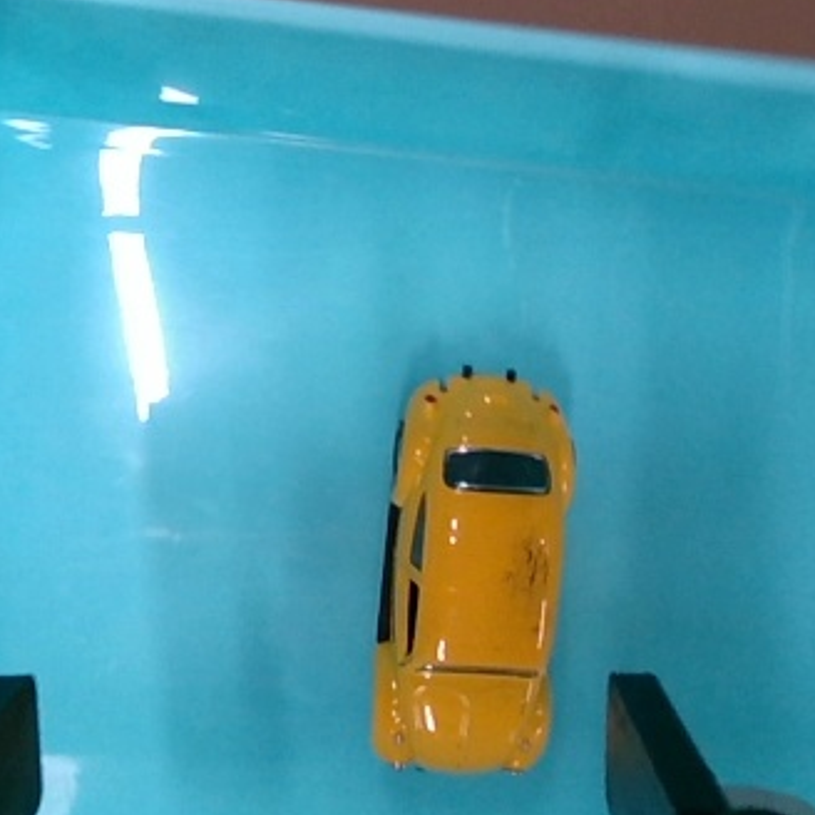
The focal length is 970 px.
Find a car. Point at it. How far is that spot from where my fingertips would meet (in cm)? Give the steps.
Where the fingertips would meet: at (324, 692), depth ≈ 16.4 cm
Car: at (473, 572), depth ≈ 21.5 cm
Forward = object depth - fingertip depth = 21.5 - 16.4 = 5.1 cm
Right of the fingertips ≈ 3.0 cm
Down from the fingertips ≈ -0.8 cm
Straight-line distance = √(forward² + right² + down²) = √(5.1² + 3.0² + (-0.8)²) = 6.0 cm
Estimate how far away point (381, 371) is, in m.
0.250
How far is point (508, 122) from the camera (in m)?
0.212
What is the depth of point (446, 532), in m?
0.215
